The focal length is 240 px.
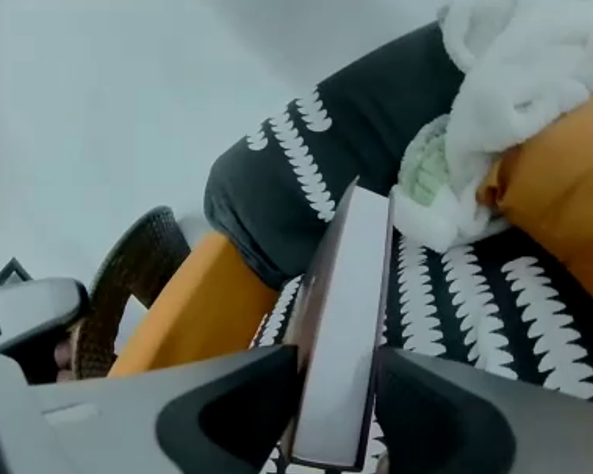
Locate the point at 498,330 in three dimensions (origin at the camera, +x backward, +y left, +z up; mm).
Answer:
(-163, -182, -89)

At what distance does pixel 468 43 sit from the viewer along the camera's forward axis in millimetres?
200

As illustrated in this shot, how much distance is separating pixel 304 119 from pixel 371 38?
18.7 cm

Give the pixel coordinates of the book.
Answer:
(345, 290)

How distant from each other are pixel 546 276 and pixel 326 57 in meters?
0.462

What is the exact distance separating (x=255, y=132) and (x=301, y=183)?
14.2 cm

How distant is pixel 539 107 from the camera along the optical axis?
0.430 ft

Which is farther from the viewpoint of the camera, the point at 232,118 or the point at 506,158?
the point at 232,118

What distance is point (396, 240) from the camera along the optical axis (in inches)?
15.49

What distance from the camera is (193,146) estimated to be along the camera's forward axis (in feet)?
1.790

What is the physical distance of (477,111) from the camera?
17.3 cm

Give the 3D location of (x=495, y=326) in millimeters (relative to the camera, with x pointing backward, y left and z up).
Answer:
(-167, -182, -86)

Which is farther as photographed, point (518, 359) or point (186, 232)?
point (186, 232)

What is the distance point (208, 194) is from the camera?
1.791 ft

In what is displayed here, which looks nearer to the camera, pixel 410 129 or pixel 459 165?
pixel 459 165

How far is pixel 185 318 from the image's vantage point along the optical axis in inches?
14.51

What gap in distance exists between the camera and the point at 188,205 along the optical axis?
2.189ft

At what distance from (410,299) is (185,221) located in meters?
0.664
